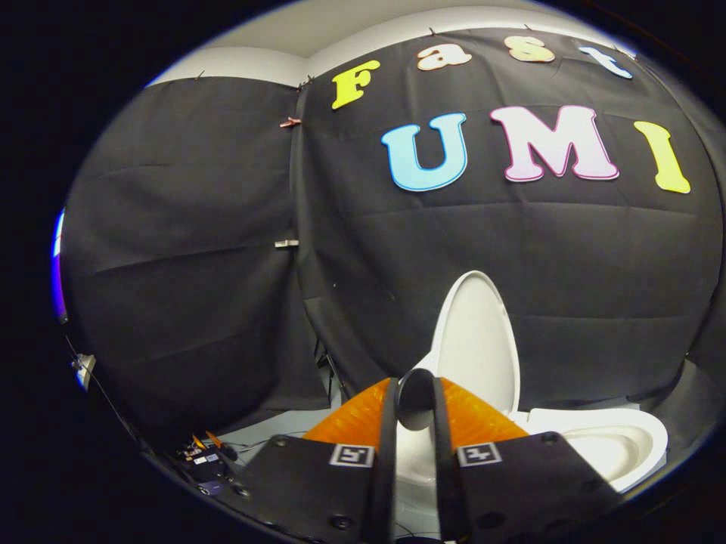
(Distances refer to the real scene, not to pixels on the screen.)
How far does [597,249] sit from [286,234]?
1.218 metres

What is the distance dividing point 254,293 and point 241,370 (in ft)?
1.402

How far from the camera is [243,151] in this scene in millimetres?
947

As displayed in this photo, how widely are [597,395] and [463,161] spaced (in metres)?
1.109

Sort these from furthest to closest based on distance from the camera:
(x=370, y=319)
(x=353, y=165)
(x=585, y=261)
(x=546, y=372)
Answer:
1. (x=370, y=319)
2. (x=353, y=165)
3. (x=546, y=372)
4. (x=585, y=261)

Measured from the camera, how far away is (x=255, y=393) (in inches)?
41.32

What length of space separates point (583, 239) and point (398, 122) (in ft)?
2.608

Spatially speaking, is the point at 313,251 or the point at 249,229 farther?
the point at 313,251

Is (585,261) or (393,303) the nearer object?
(585,261)

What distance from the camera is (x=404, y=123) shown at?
76.8cm

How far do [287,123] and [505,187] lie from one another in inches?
45.27

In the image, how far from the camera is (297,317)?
1.197 meters

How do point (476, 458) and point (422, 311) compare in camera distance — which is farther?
point (422, 311)

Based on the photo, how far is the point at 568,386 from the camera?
568 millimetres

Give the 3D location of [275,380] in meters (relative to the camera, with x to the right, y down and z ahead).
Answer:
(-0.488, 0.626, 1.128)

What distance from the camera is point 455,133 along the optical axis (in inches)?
26.18

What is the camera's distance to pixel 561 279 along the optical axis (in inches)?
21.72

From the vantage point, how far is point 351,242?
1.020 m

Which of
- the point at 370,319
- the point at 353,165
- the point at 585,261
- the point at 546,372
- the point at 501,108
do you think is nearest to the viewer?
the point at 585,261

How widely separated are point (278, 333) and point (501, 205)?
44.03 inches

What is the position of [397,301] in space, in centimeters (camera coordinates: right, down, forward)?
(13.1, 13.2, 94.5)

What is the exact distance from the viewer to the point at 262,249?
1.055 meters

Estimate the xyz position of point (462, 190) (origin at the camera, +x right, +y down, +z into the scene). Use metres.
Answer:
(0.298, -0.298, 0.693)
